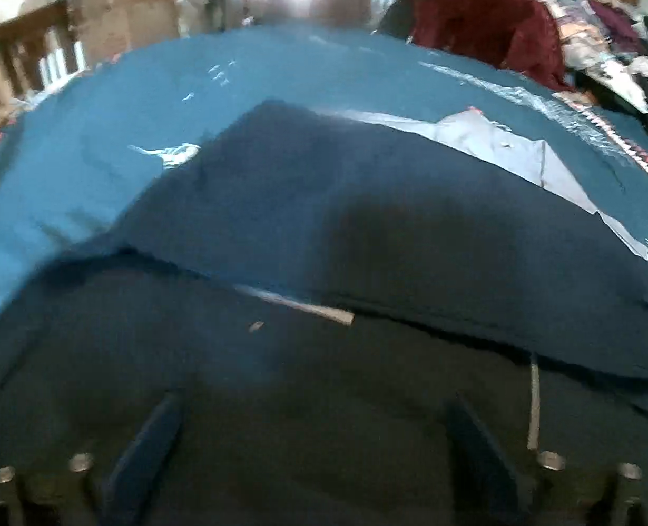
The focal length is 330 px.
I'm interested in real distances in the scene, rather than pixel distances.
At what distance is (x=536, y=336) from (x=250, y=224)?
0.14 meters

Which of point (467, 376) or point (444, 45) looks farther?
point (444, 45)

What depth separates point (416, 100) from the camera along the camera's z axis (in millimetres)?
360

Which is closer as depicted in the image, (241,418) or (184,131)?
(241,418)

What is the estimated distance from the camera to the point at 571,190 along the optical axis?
0.846 ft

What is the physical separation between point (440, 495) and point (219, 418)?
0.245 ft

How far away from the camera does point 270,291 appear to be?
0.13 meters

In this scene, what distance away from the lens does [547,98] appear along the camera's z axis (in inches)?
25.97

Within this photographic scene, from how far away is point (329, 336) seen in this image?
0.12 metres

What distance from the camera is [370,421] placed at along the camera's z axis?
0.10 meters

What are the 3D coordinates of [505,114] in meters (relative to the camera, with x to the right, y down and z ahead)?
(0.284, -0.243, 0.414)

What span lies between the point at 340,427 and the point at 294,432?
0.01 meters

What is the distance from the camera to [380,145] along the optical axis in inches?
8.89

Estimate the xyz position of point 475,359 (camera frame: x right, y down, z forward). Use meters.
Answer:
(0.062, 0.038, 0.117)

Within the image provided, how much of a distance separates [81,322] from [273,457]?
9.9 cm

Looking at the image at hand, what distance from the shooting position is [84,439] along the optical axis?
79 mm

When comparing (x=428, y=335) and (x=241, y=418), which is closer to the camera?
(x=241, y=418)

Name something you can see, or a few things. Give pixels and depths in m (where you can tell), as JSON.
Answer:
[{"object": "folded navy garment", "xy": [374, 225], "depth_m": 0.161}, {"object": "pale grey shirt", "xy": [506, 146], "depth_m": 0.289}, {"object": "dark red garment", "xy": [490, 20]}, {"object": "black garment", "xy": [321, 478], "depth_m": 0.079}, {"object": "blue bedspread", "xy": [84, 188], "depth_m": 0.180}]
